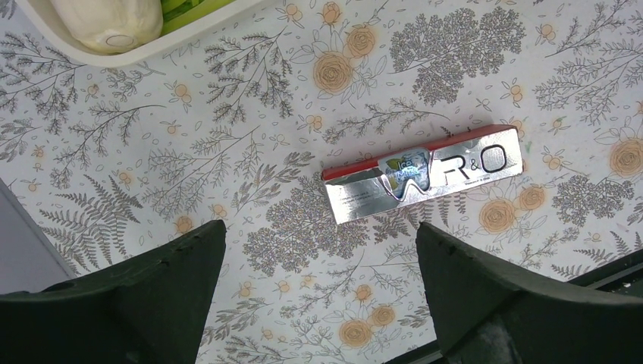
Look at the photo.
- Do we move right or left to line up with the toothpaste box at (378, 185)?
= right
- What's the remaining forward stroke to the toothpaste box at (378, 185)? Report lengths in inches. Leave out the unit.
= 4.7
